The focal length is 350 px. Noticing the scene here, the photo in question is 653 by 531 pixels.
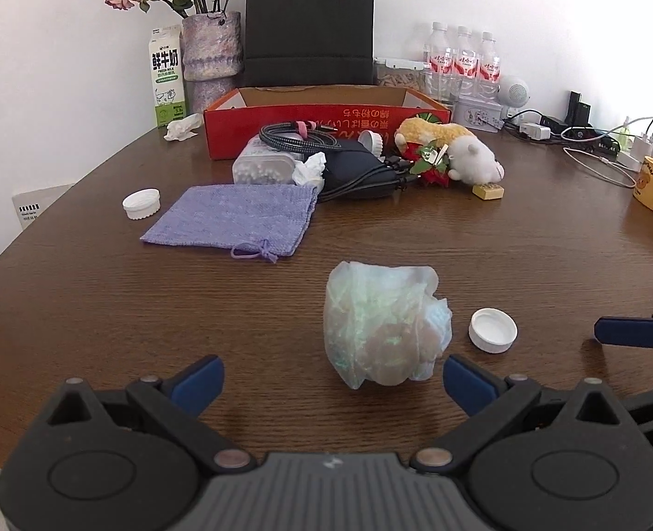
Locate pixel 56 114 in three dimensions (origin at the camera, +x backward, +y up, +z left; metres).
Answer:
(-0.721, 0.457, 0.809)

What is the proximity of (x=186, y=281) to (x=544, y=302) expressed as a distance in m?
0.262

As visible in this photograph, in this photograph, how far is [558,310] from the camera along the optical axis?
0.210m

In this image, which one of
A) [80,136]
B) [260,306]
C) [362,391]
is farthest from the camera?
[80,136]

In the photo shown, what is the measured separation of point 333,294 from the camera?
0.155m

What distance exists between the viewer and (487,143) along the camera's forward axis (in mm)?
555

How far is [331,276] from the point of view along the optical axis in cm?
16.2

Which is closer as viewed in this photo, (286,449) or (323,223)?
(286,449)

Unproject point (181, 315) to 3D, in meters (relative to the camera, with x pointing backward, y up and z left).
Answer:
(-0.210, -0.032, 0.095)

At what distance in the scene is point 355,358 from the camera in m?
0.141

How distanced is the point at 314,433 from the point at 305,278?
11.5cm

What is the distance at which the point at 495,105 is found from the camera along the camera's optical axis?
603mm

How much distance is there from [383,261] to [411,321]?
12.3 centimetres

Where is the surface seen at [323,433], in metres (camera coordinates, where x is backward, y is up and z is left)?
(-0.147, -0.078, 0.001)

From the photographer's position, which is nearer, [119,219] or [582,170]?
[119,219]

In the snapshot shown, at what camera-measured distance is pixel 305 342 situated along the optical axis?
7.61 inches

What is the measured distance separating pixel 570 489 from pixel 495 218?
0.316 m

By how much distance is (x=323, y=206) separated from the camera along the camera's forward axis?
1.060 ft

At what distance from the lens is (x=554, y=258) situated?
0.858 feet

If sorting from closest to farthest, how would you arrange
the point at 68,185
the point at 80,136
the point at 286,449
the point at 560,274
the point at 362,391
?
1. the point at 286,449
2. the point at 362,391
3. the point at 560,274
4. the point at 80,136
5. the point at 68,185

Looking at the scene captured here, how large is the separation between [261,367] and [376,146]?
0.319 m

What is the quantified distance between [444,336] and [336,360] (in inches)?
1.98
